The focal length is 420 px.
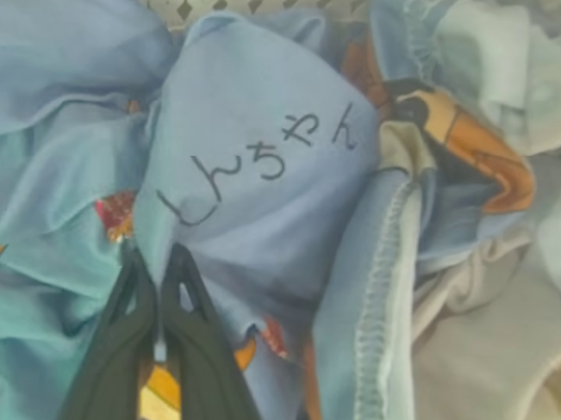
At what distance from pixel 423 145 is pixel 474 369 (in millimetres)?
58

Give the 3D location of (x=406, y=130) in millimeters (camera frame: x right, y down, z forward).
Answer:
(31, -20, 116)

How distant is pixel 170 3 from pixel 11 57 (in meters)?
0.064

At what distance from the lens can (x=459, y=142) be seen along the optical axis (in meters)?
0.113

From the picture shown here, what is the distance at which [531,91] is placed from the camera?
108 millimetres

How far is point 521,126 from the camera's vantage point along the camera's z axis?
0.110 meters

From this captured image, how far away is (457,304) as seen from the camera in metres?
0.126

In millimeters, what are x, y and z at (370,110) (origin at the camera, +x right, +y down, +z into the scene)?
(22, -25, 114)

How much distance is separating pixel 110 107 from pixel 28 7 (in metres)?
0.033

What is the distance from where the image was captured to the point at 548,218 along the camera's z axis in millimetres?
112

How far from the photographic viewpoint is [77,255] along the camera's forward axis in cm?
10.5

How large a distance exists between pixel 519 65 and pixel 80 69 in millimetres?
105

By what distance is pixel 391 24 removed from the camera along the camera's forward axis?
4.60 inches

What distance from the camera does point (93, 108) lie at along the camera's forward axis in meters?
0.105

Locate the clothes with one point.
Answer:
(241, 165)
